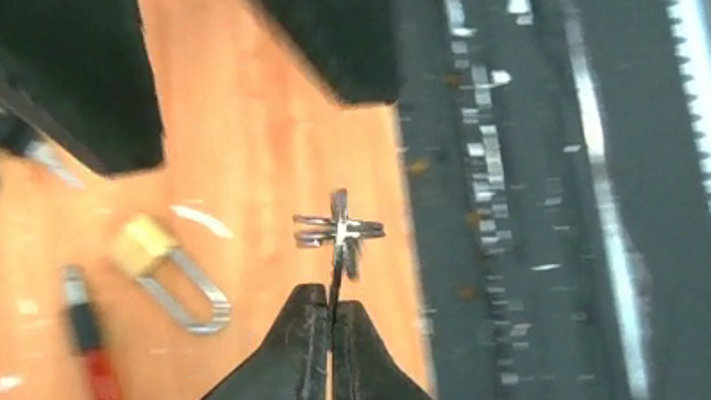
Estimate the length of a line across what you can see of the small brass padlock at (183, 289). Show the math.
Physical size ≈ 7.4 cm
Endpoints: (122, 229), (221, 327)
Apparent size = √((221 − 122)² + (327 − 229)²) = 139 px
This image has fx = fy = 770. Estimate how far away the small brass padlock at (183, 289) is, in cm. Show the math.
Distance from the camera = focal length × physical size ÷ apparent size = 770 × 7.4 ÷ 139 = 41.0 cm
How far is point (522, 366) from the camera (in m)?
0.390
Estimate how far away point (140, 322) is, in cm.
41.3
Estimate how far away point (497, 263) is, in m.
0.402
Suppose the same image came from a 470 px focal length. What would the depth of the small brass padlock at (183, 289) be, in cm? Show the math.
Distance from the camera = focal length × physical size ÷ apparent size = 470 × 7.4 ÷ 139 = 25.0 cm
